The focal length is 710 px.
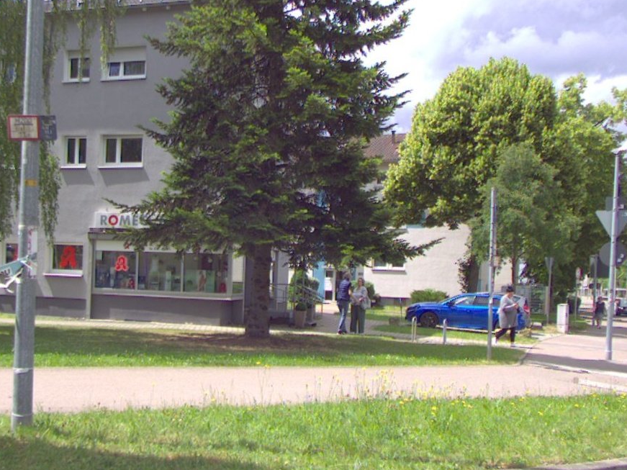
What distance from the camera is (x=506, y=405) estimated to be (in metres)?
8.15

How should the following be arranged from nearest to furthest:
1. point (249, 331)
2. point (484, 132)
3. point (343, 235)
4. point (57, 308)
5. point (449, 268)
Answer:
1. point (343, 235)
2. point (249, 331)
3. point (57, 308)
4. point (484, 132)
5. point (449, 268)

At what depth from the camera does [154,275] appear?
23093mm

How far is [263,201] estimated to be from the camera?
15.1 meters

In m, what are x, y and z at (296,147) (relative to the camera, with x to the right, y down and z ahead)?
(-0.44, -1.90, 16.54)

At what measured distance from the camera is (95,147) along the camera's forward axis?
22.7m

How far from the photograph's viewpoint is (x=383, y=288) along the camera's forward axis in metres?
47.7

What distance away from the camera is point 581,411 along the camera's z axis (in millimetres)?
8555

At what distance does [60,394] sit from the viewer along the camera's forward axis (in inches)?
292

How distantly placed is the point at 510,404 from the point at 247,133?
8.62 m

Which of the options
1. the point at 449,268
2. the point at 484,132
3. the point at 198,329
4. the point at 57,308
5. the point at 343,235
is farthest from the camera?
the point at 449,268

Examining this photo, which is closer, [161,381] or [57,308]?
[161,381]

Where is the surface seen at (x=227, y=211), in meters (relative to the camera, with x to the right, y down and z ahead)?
(-1.73, -0.45, 14.24)

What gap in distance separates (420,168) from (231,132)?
24.7 m

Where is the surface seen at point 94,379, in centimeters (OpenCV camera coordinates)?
(-270, 172, 849)

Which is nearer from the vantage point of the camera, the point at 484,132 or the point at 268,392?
the point at 268,392

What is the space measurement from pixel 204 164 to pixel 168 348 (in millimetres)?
5267

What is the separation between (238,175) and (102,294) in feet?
31.9

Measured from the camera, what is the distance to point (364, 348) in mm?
15675

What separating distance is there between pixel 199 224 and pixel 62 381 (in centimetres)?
599

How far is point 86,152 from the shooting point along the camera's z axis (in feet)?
74.6

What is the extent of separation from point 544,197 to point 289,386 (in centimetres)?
2932

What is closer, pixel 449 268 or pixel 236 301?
pixel 236 301
